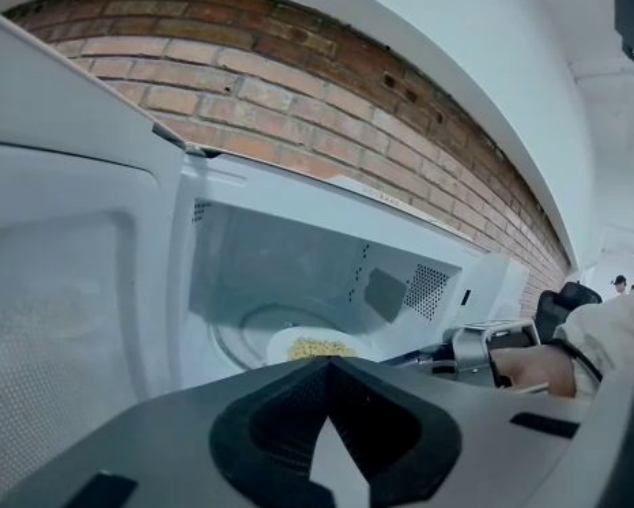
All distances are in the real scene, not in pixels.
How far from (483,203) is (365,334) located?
69.0 cm

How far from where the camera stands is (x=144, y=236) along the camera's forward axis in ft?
0.285

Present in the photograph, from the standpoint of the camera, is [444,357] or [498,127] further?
[498,127]

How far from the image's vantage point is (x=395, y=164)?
0.482 meters

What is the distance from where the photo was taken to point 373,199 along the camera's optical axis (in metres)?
0.156

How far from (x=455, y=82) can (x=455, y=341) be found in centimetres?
61.6

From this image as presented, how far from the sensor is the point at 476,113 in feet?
1.475

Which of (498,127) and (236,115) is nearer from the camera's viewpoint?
(236,115)

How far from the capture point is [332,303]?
45.7 centimetres

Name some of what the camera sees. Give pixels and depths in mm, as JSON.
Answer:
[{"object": "plate", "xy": [282, 343], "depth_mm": 282}, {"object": "microwave", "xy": [297, 260], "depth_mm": 427}]

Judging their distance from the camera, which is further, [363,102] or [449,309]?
[363,102]

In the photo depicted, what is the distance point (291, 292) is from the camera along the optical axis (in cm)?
43.2

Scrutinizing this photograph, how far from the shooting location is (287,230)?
1.352 feet

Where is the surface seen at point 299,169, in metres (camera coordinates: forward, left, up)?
(0.420, 0.037, 0.180)

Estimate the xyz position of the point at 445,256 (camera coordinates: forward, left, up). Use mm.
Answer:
(200, -139, -3)

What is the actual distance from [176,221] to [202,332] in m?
0.175

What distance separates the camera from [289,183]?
0.448 ft

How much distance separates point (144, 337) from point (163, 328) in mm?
24
